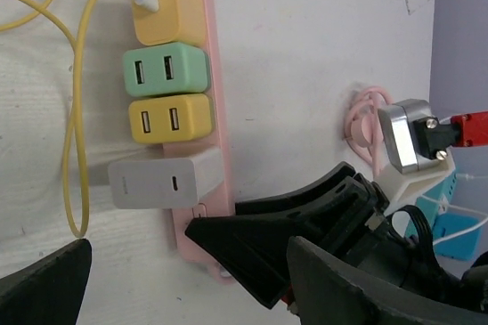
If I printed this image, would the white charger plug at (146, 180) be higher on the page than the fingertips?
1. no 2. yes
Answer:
2. yes
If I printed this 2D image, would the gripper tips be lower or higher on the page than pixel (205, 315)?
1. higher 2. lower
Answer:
1. higher
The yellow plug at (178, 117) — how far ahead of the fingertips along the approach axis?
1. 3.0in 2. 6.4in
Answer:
1. 3.0in
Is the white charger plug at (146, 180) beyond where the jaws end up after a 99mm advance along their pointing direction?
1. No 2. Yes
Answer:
1. No
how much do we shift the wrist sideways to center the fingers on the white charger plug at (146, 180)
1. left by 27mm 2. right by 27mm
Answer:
1. left by 27mm
